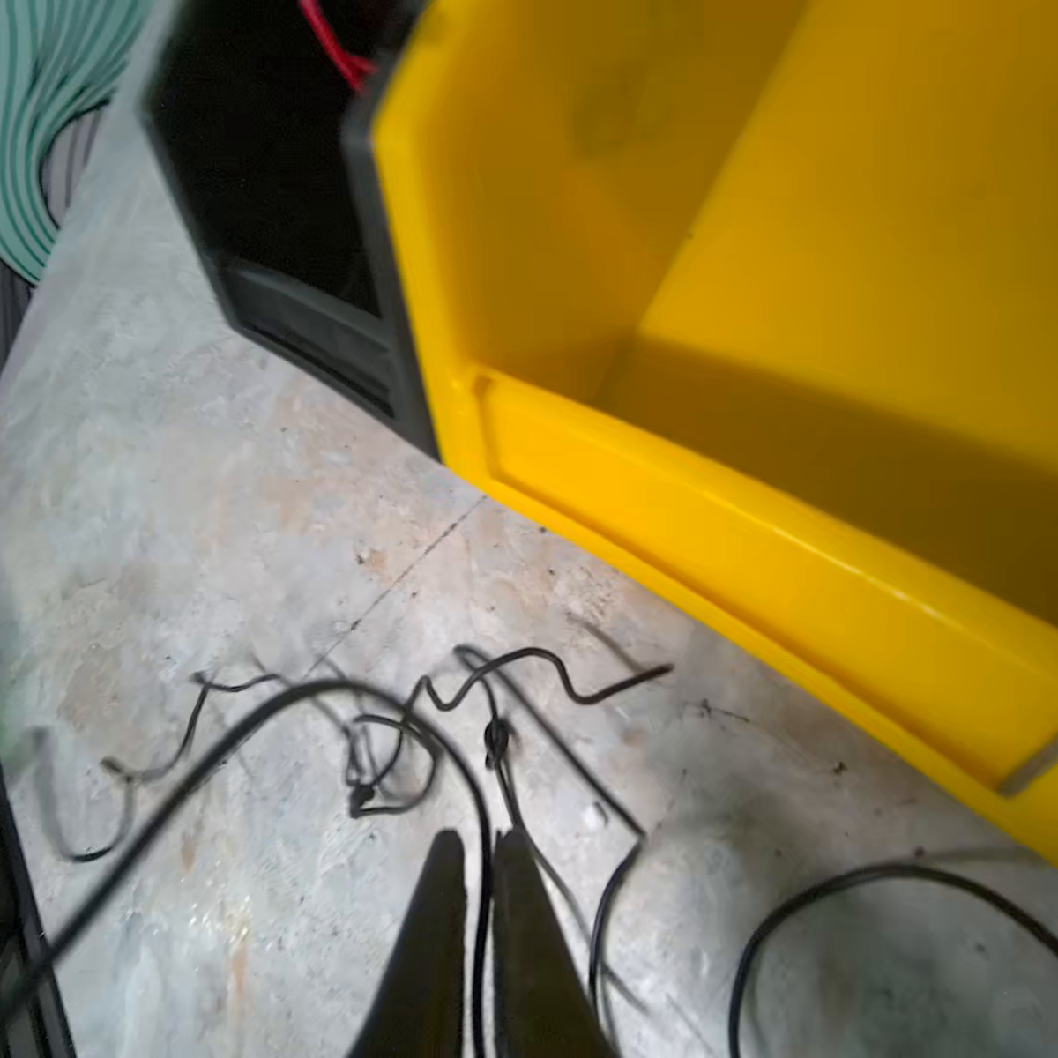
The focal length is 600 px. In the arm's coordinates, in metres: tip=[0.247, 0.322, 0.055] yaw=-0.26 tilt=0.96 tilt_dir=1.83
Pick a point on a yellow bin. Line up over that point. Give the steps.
Yellow bin: pixel (852, 277)
Where the gripper would land: (590, 825)
Error right in the image ≈ 0.067 m
Error up in the image ≈ 0.099 m
Image right, in the arm's axes = (cos(yaw), sin(yaw)) = (cos(-0.26), sin(-0.26)) = (0.966, -0.257)
Image up, in the arm's axes = (-sin(yaw), cos(yaw)) = (0.257, 0.966)
Move = error right * image right + error up * image up = 0.067 * (0.966, -0.257) + 0.099 * (0.257, 0.966) = (0.090, 0.078) m
New position = tip + move = (0.247, 0.322) + (0.090, 0.078) = (0.337, 0.400) m
Length of the move = sqrt(0.090^2 + 0.078^2) = 0.119 m
Already lined up (within 0.02 m)? 0.119 >= 0.02, so no
